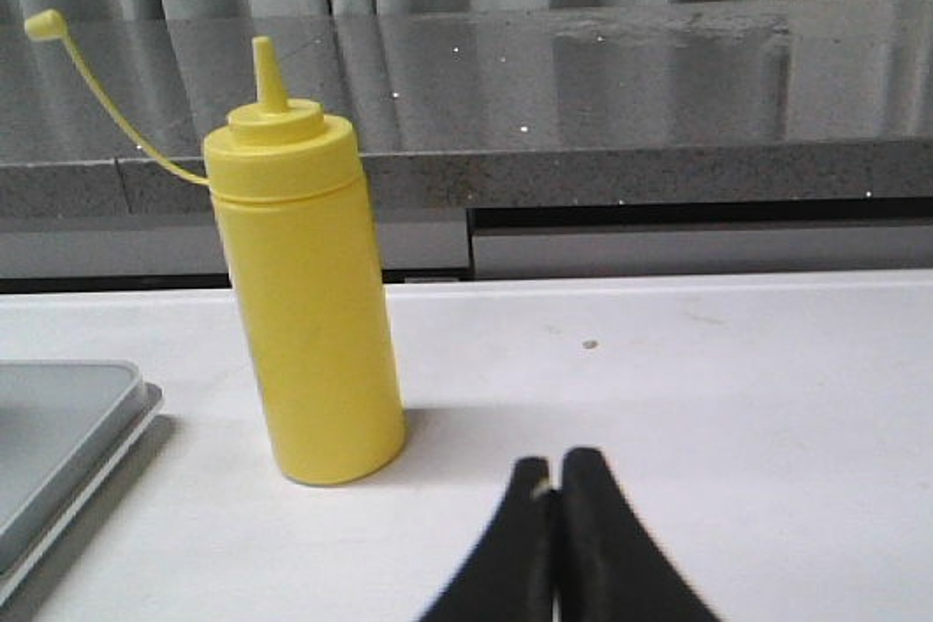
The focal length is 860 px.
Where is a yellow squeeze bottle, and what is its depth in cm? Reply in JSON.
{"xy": [287, 182], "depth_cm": 33.6}
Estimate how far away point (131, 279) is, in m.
0.628
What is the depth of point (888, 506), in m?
0.382
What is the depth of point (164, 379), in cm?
50.6
